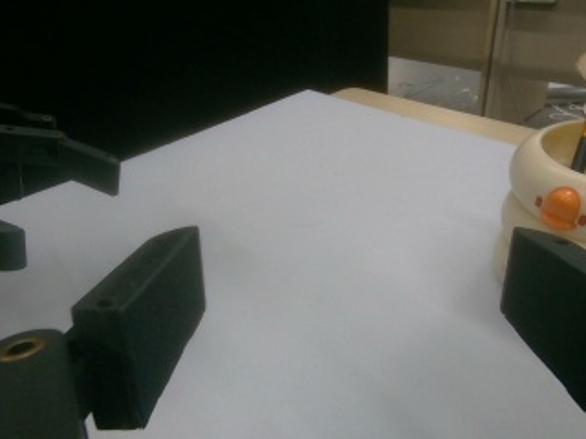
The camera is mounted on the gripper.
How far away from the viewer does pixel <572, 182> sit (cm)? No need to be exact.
Approximately 19 centimeters.
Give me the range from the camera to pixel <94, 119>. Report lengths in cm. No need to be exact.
Approximately 80 centimeters.
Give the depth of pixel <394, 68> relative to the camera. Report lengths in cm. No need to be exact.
Approximately 230 centimeters.
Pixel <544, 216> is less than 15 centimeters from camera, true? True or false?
False.
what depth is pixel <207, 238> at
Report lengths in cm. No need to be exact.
Approximately 36 centimeters.
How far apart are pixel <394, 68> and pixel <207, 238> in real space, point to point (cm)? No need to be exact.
Approximately 225 centimeters.
